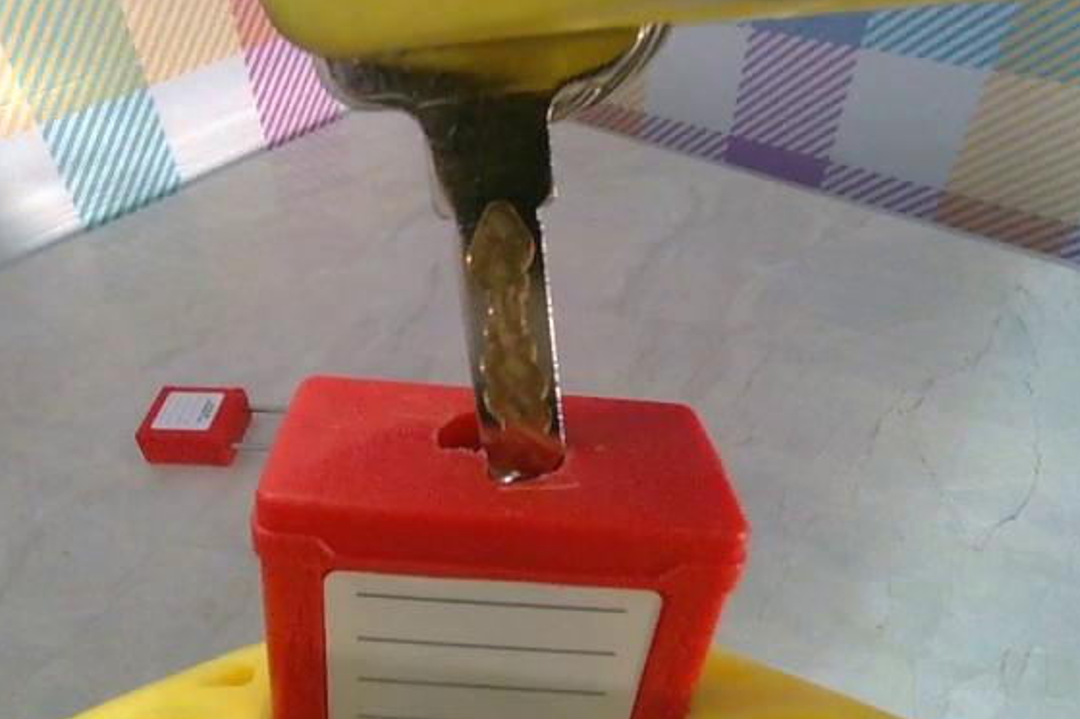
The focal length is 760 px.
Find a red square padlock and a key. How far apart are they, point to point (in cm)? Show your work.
Red square padlock: at (488, 646), depth ≈ 6.4 cm
Key: at (485, 128), depth ≈ 5.7 cm
Difference in the image plane ≈ 4.2 cm
Depth difference = 6.4 - 5.7 = 0.7 cm
Total distance = √(difference in the image plane² + depth difference²) = √(4.2² + 0.7²) = 4.3 cm
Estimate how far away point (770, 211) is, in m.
0.53
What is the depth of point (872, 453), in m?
0.36
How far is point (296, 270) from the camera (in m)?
0.51
